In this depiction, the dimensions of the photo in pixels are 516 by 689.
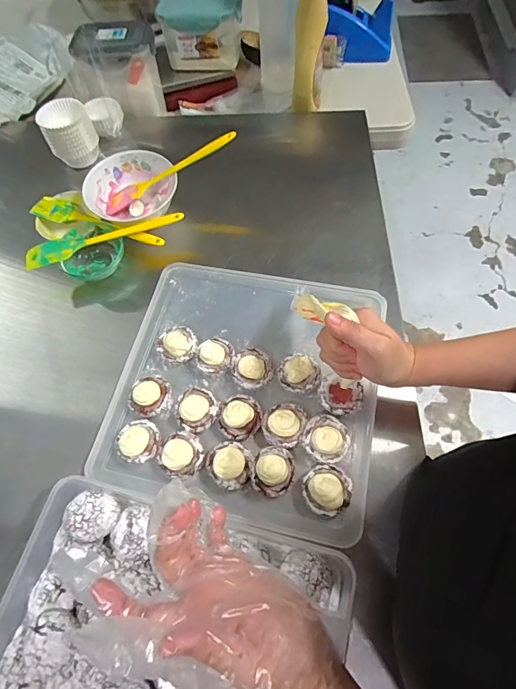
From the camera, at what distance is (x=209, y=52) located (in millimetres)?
732

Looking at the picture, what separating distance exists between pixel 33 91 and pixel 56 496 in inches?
29.38

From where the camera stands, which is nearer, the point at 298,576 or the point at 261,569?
the point at 261,569

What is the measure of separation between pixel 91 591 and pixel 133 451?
0.202 m

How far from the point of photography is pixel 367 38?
31.80 inches

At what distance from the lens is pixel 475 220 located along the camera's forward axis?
5.089ft

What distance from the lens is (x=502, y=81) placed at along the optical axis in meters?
1.856

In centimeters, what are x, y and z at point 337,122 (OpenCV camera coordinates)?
(13.9, -38.6, 70.4)

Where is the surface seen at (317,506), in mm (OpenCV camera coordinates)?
(58, 160, 398)

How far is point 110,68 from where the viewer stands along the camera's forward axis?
2.062 feet

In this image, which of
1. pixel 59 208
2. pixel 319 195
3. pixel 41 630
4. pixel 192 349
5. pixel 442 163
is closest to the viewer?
pixel 41 630

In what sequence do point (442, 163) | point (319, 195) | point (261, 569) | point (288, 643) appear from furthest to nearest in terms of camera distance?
point (442, 163) > point (319, 195) > point (261, 569) > point (288, 643)

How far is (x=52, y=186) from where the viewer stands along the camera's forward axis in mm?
641

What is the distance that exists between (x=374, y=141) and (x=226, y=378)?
567 millimetres

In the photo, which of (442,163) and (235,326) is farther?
(442,163)

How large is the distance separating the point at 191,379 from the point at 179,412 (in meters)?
0.049

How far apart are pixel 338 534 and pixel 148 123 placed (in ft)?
2.379

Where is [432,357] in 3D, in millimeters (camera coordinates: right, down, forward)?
(162, 12, 373)

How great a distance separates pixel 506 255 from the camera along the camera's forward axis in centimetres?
147.5

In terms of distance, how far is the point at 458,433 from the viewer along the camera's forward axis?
1182 millimetres

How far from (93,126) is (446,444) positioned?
3.831 feet

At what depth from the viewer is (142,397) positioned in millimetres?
456

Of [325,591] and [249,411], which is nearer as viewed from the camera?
[325,591]
